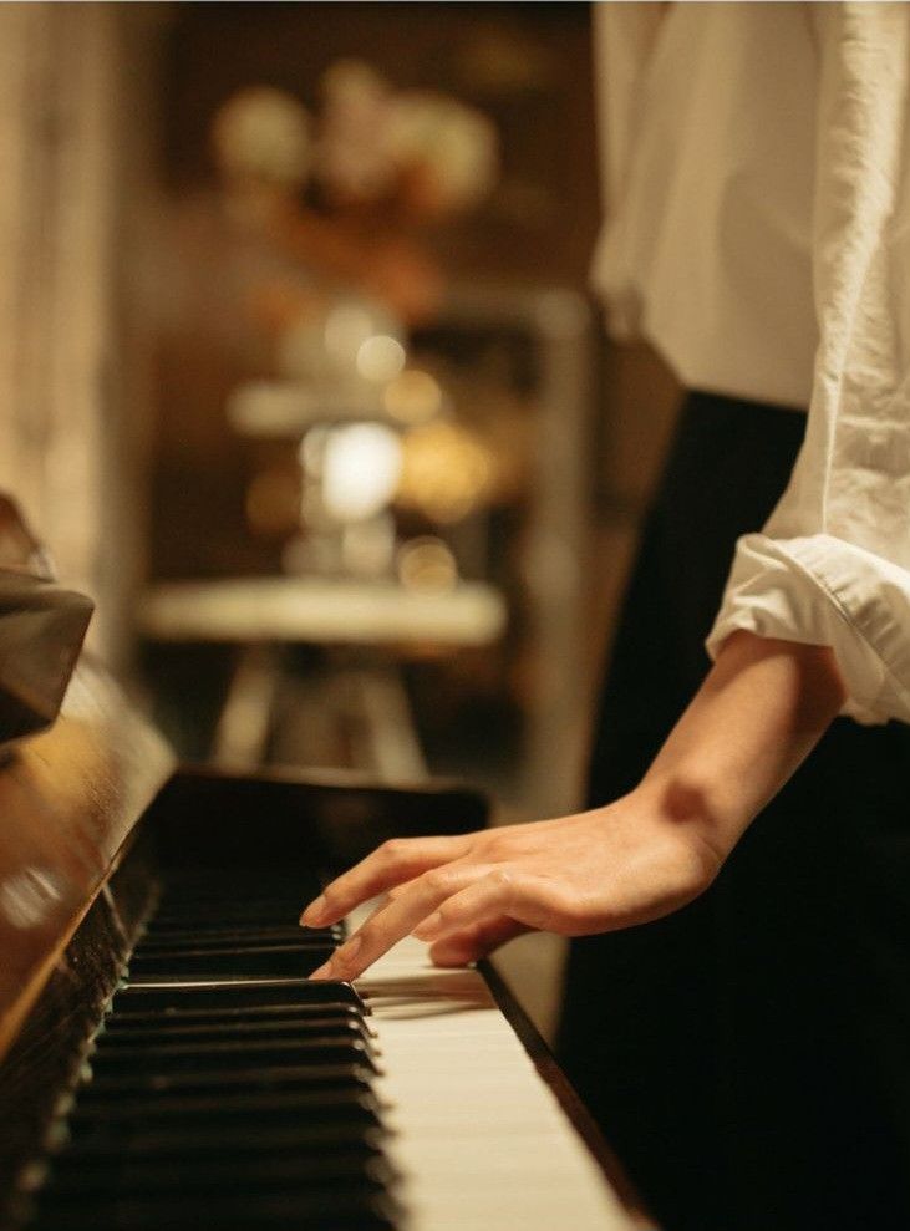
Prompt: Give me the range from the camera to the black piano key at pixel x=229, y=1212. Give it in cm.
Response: 50.2

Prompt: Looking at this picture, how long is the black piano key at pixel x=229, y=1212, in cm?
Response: 9.0

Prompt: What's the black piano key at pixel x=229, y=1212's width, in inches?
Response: 0.4

